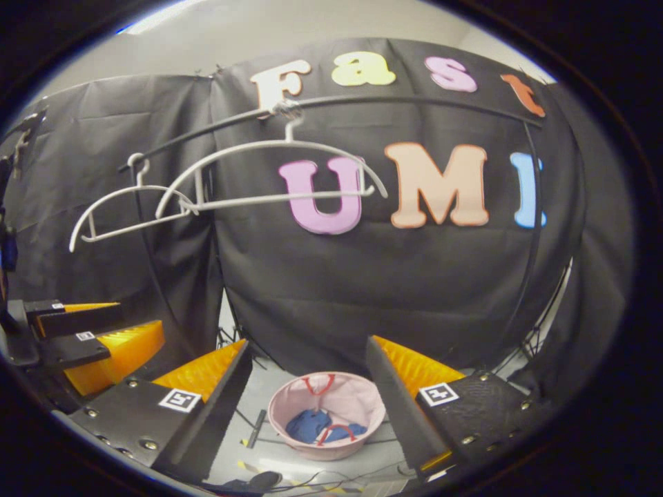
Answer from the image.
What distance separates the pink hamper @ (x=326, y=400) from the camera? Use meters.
That's 0.669 m.

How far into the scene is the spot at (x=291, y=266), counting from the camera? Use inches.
About 33.3 in.

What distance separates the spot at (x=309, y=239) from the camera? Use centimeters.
Roughly 80.3 cm from the viewpoint.

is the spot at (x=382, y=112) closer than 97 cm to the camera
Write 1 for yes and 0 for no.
1

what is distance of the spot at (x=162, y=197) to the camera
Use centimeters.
60.2 cm.

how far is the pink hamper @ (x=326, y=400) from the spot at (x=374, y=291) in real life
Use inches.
Around 21.0 in.

